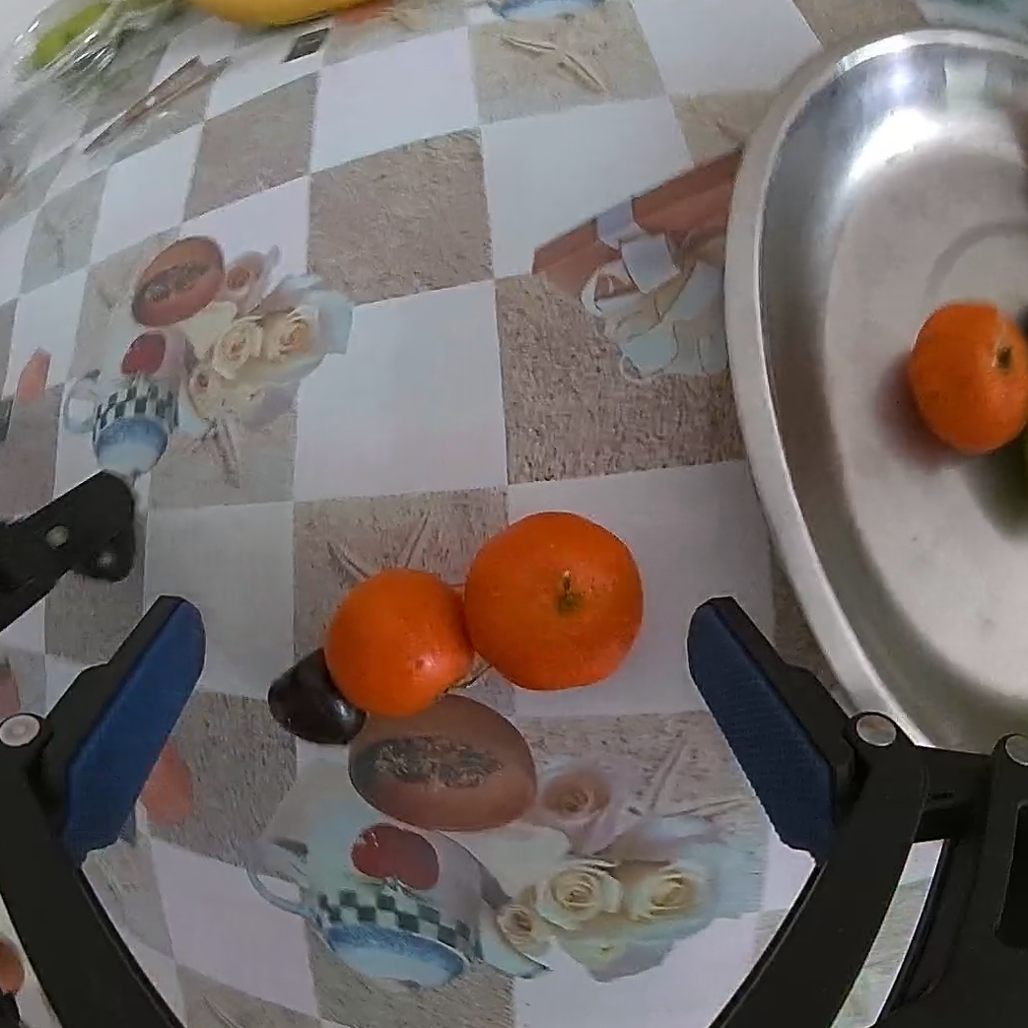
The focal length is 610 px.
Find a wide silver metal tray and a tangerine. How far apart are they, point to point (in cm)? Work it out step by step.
Wide silver metal tray: at (885, 193), depth: about 13.6 cm
Tangerine: at (551, 589), depth: about 11.7 cm
Offset across the image: about 15.2 cm
Depth offset = 13.6 - 11.7 = 1.9 cm
Distance = sqrt(offset across the image^2 + depth offset^2) = sqrt(15.2^2 + 1.9^2) = 15.3 cm
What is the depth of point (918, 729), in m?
0.082
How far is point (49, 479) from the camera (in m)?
0.230
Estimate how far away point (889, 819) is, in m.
0.045
